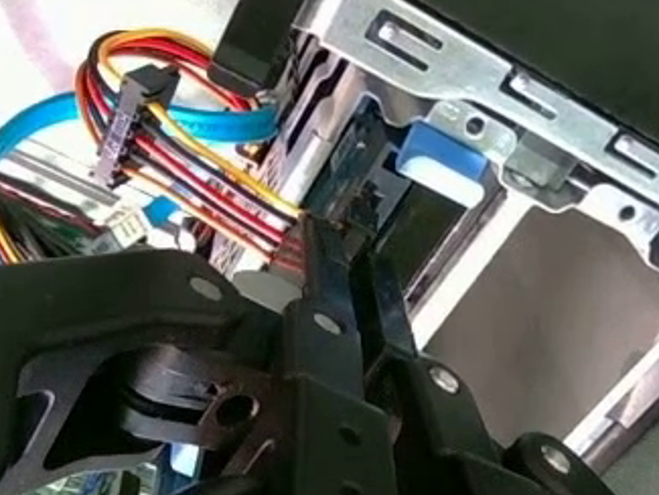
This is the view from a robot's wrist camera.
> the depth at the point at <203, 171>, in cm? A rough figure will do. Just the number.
16
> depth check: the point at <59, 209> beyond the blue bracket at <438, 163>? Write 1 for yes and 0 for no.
1
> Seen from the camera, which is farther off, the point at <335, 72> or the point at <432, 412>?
point at <335, 72>
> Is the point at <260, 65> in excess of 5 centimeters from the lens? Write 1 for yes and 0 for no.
1
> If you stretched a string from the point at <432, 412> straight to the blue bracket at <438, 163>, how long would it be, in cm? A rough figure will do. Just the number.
5
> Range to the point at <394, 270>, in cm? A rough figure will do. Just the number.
16
